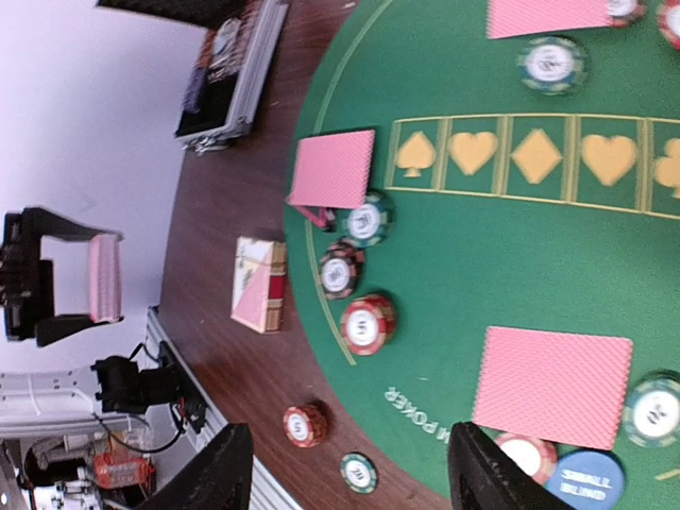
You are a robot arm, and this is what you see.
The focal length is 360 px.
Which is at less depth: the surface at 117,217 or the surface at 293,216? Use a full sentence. Of the surface at 117,217 and the surface at 293,216, nearest the camera position is the surface at 293,216.
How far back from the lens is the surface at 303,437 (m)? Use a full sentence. The depth of the surface at 303,437 is 0.296 m.
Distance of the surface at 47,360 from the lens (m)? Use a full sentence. From where the picture was taken, the surface at 47,360 is about 0.538 m away.
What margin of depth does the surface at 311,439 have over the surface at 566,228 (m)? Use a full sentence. With the surface at 566,228 set to zero depth, the surface at 311,439 sits at 0.110 m.
